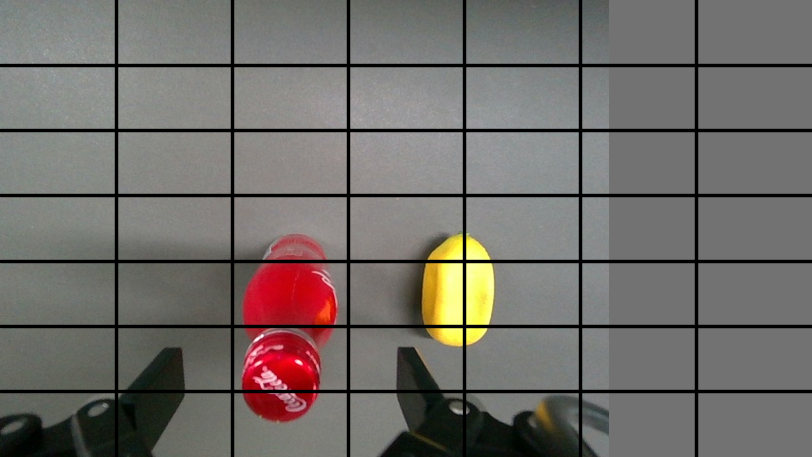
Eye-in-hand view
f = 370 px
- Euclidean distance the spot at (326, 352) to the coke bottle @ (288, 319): 180 millimetres
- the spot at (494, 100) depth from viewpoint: 296 millimetres
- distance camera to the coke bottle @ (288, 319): 153 millimetres
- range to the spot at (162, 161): 293 millimetres
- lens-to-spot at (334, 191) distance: 301 millimetres
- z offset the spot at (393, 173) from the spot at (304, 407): 178 millimetres
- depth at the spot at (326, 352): 318 millimetres
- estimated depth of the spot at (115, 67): 283 millimetres
